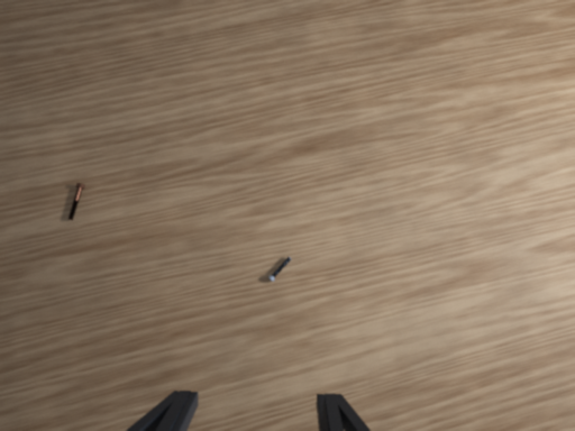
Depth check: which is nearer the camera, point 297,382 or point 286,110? point 297,382
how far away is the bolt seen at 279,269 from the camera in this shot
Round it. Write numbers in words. thirteen inches
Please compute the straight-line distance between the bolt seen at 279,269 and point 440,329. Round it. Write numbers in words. seven inches
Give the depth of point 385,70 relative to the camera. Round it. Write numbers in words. sixteen inches
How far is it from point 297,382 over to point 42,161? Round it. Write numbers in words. fourteen inches
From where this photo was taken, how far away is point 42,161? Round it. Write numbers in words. fifteen inches
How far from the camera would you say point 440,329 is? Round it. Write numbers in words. thirteen inches
